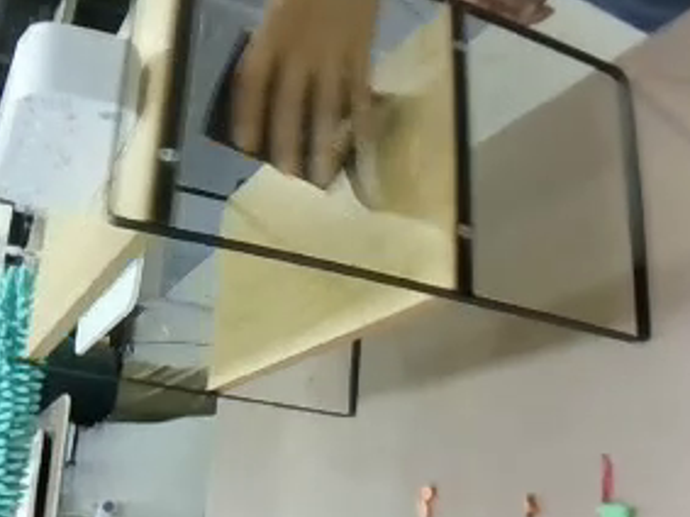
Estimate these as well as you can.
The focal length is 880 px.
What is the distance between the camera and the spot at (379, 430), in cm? 83.8cm
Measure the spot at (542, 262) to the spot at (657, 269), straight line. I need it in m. 0.126m
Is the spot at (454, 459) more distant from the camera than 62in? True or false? False
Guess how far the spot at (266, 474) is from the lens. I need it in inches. 41.3in
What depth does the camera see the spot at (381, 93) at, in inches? 24.6in
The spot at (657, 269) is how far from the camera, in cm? 56.7cm
